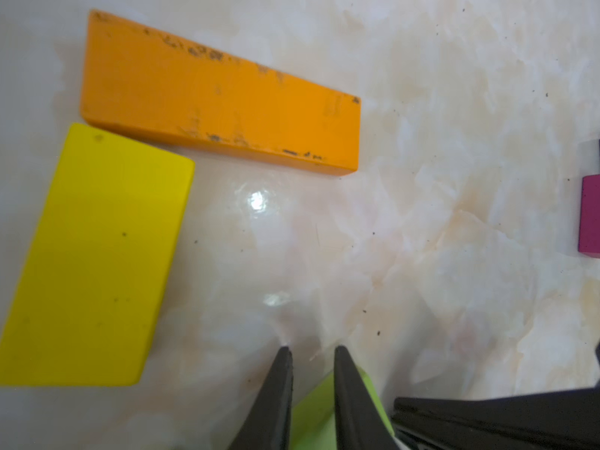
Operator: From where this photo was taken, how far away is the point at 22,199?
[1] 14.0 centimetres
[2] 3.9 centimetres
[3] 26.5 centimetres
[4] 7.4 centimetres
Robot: 4
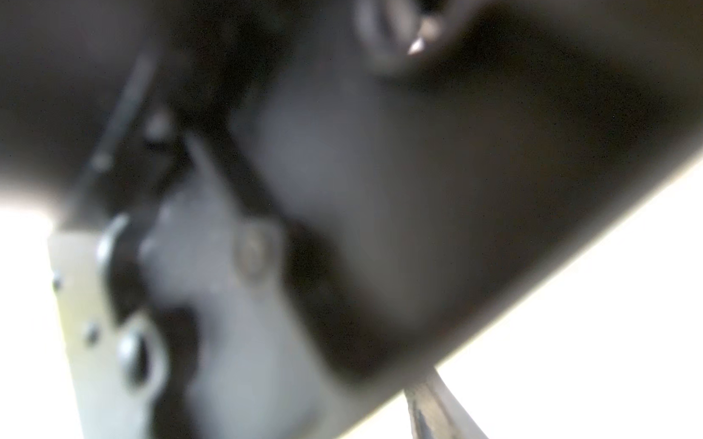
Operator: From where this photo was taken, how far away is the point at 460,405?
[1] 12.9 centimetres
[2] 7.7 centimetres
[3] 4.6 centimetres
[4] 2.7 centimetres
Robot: 1
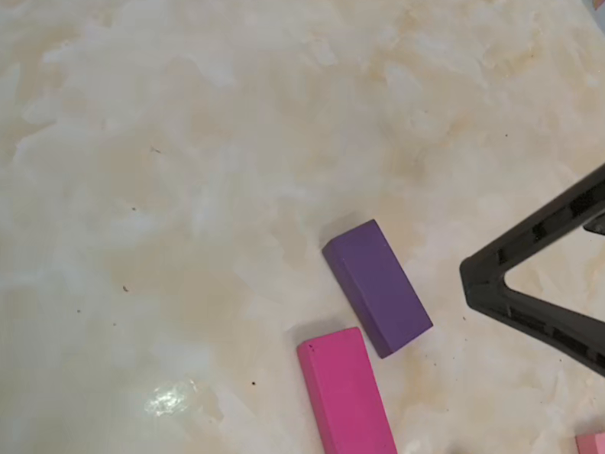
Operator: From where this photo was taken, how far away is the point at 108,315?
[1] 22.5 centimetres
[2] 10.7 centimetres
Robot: 1
